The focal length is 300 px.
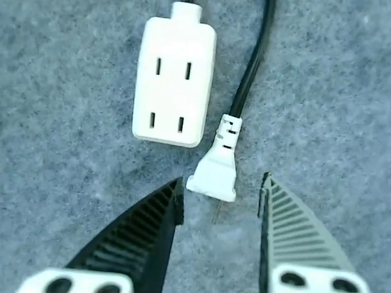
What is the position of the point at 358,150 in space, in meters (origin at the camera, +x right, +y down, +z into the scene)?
(0.076, 0.002, 0.138)

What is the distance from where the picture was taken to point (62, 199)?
161 mm

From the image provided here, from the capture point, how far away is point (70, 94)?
14.5cm

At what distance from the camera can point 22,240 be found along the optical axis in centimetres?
17.1

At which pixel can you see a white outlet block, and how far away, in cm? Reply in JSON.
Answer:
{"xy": [174, 79], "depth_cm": 11.9}

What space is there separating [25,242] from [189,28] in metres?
0.148

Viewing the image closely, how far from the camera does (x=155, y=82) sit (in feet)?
0.394

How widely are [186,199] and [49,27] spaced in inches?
4.10

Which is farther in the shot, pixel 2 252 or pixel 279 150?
pixel 2 252

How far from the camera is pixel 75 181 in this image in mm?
157

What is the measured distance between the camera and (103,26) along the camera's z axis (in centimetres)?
13.5

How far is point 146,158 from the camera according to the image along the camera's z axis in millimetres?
150

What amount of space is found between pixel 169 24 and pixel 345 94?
0.270ft

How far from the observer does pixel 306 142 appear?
14.0cm

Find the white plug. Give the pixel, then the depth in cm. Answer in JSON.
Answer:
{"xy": [213, 174], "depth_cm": 13.7}

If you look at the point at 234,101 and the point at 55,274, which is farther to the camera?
the point at 234,101

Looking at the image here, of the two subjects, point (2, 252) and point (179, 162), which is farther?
point (2, 252)

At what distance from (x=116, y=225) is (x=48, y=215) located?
3.38 inches

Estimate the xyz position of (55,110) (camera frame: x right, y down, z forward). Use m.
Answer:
(-0.069, -0.018, 0.148)
